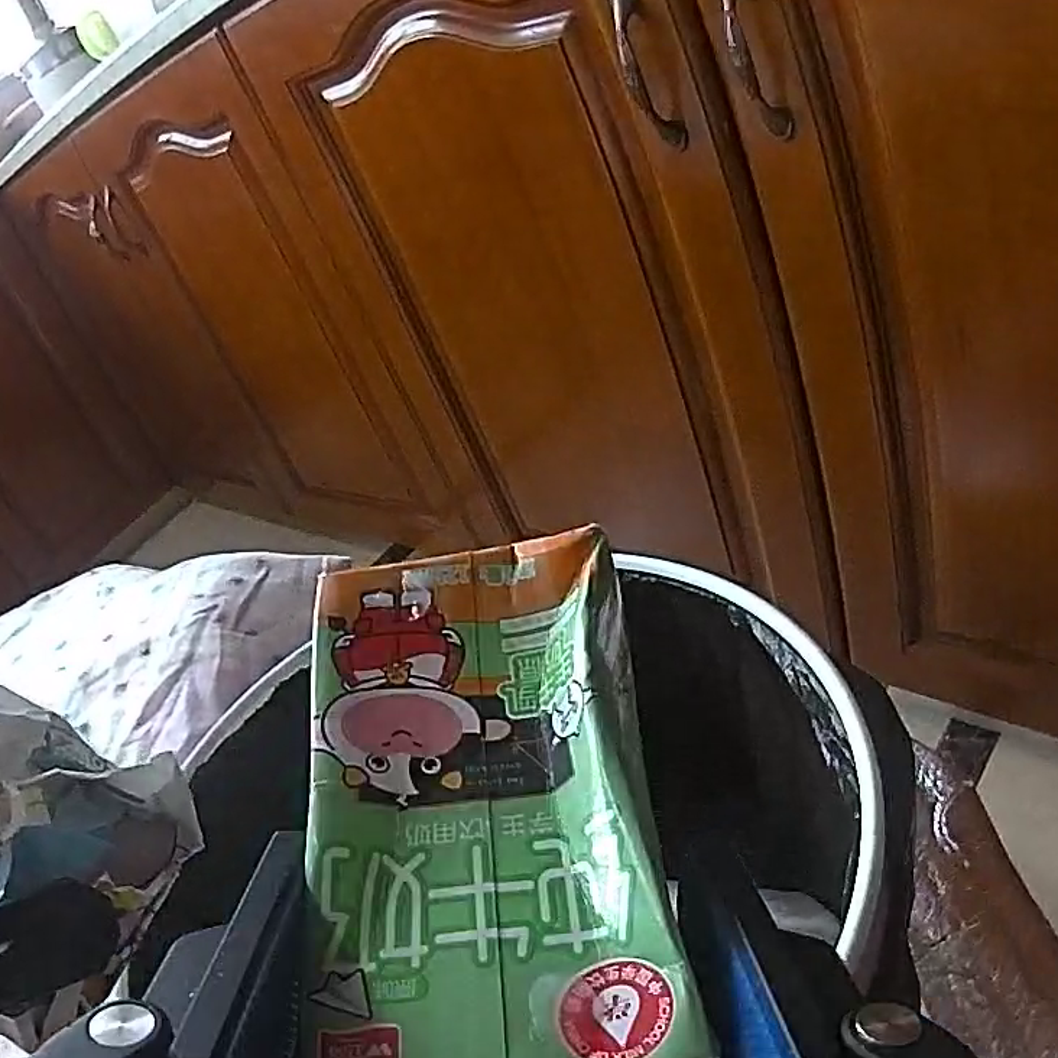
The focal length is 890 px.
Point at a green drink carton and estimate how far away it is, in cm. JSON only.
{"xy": [496, 967], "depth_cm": 9.6}
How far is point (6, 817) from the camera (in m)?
0.15
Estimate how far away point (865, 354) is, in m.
0.51
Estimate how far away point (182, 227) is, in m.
0.94
